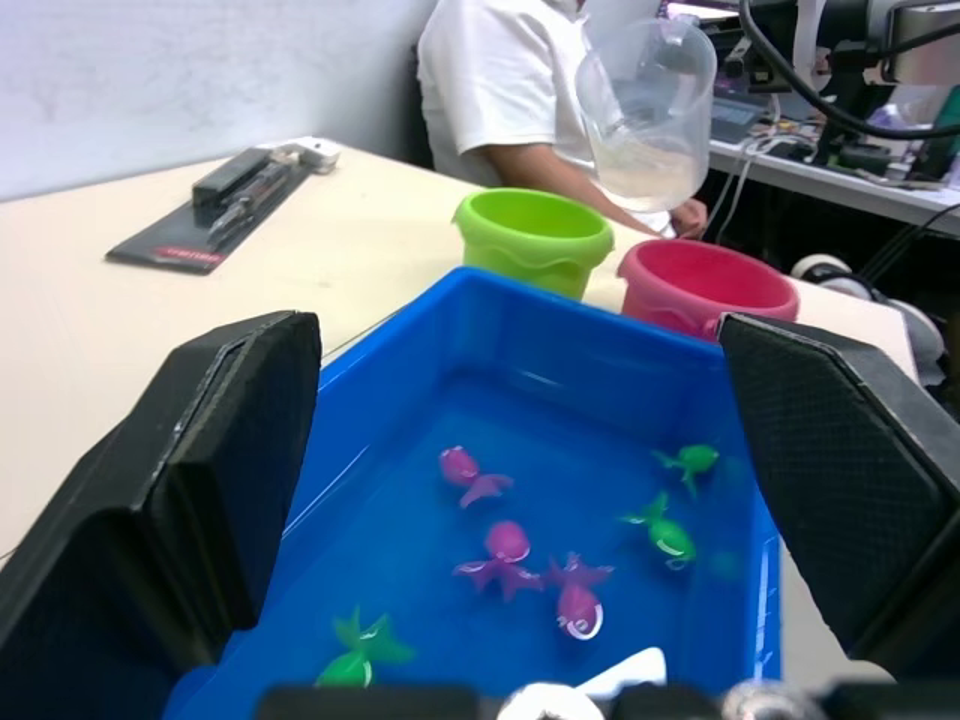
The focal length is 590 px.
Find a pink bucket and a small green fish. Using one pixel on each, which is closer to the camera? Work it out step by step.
Pink bucket: pixel (717, 285), depth ≈ 42.2 cm
Small green fish: pixel (695, 458), depth ≈ 31.5 cm
Comparison: 31.5 < 42.2
Closer: small green fish
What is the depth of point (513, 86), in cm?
86.9
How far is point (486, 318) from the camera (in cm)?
35.4
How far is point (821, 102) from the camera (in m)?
0.36
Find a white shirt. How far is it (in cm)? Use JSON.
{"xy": [498, 59], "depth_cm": 85.3}
